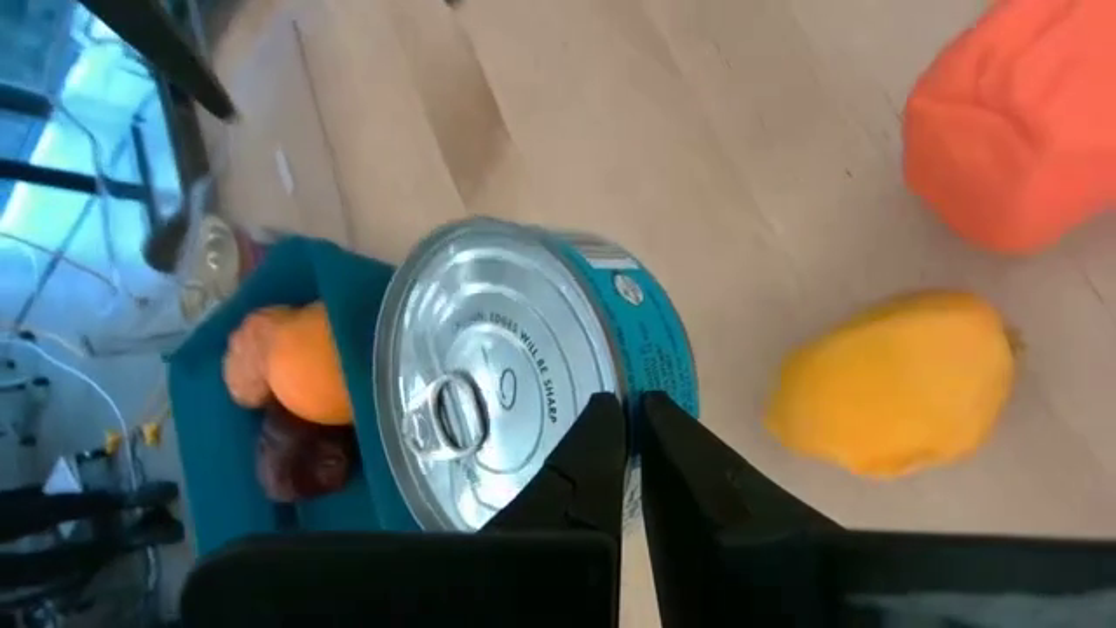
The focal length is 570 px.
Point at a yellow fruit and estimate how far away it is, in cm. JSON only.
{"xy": [893, 391], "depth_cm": 17.1}
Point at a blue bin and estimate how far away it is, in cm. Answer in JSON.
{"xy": [288, 278], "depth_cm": 34.3}
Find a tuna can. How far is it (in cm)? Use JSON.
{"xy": [529, 321], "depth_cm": 11.9}
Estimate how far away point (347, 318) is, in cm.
30.3
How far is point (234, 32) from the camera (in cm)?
49.2
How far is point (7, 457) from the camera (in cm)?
319.5
